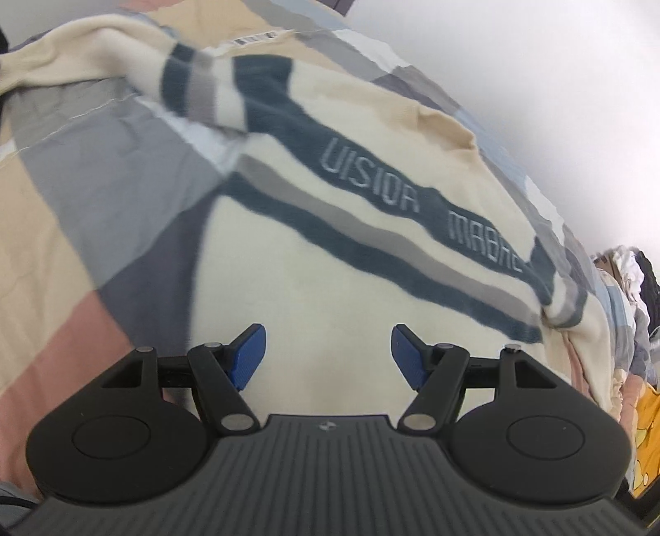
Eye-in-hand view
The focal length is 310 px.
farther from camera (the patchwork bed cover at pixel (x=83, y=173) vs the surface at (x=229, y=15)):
surface at (x=229, y=15)
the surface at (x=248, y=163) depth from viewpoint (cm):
28
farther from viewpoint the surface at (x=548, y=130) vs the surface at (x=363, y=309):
surface at (x=548, y=130)
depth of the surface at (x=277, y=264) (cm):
26
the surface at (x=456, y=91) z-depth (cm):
109
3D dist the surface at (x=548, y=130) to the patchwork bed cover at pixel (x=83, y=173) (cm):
140
